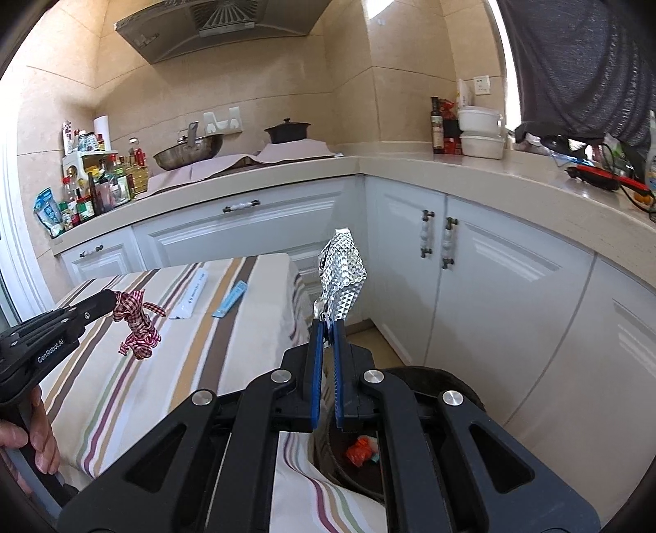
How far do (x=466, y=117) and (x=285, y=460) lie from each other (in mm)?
1038

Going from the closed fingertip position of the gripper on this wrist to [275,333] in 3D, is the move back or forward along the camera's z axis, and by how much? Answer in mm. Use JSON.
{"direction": "forward", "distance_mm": 192}

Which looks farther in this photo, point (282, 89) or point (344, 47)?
point (282, 89)

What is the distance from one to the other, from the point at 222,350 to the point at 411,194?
0.548 metres

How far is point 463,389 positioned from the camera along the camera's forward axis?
37.1cm

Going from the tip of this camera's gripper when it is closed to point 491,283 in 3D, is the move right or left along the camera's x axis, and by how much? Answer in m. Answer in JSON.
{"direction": "right", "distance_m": 0.312}

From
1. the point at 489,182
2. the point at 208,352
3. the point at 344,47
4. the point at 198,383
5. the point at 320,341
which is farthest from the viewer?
the point at 344,47

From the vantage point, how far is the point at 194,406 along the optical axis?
61 mm

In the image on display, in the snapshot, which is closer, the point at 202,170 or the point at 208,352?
the point at 208,352

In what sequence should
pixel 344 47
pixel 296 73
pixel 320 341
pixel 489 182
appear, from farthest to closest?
pixel 296 73, pixel 344 47, pixel 489 182, pixel 320 341

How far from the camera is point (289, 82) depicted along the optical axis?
1.063 m

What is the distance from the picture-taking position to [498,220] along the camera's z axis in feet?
1.198

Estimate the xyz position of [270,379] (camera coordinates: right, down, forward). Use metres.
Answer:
(-0.019, 0.038, 0.077)

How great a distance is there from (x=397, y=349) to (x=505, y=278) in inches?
23.62

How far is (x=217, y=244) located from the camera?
766 mm

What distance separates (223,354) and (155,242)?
620 millimetres

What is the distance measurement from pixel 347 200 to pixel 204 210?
47.4 centimetres

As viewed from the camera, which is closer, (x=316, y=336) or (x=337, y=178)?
(x=316, y=336)

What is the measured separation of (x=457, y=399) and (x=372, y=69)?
3.367 ft

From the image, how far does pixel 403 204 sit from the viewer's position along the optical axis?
0.654 m

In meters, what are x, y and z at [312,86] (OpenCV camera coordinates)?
(-0.086, -0.950, 1.105)

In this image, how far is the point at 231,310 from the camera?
0.376m

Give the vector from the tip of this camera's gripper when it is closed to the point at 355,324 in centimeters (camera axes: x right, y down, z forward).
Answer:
(11.9, 23.1, 97.7)

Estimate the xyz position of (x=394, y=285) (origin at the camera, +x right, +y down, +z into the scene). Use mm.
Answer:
(216, 68, 816)

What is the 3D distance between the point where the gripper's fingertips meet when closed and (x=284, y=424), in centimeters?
6.5

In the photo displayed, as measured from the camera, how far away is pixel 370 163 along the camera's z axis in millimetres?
716

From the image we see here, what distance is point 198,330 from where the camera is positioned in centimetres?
33.4
